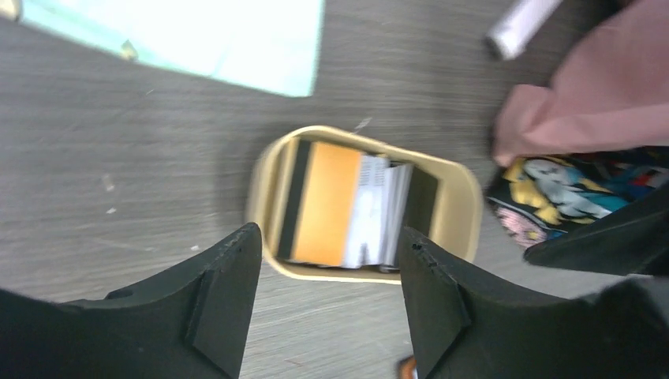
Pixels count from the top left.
Q: I need to know whether the tan oval plastic tray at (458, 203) is less than 12 inches from the hand's fingertips. (Y/N)
A: Y
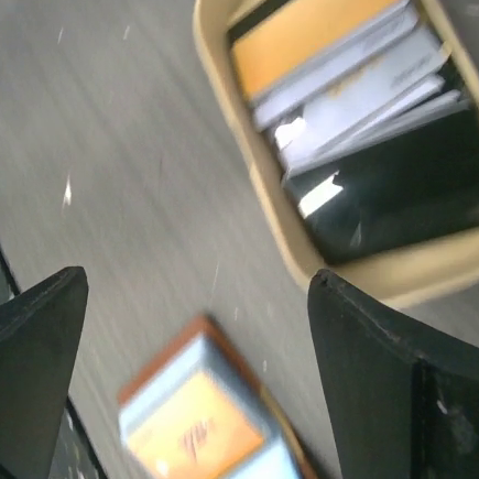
Q: I need to know whether the tan oval plastic tray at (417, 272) is less than 2 inches from the hand's fingertips. (Y/N)
A: N
